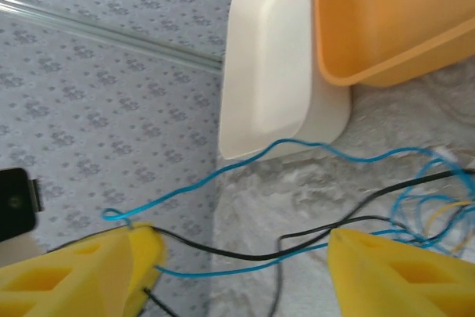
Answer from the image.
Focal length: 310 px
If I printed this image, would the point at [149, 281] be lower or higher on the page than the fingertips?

lower

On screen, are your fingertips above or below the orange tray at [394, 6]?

below

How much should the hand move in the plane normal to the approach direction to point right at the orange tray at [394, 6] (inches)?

right 7.6 in; up 2.1 in

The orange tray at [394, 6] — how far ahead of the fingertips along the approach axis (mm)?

about 303 mm

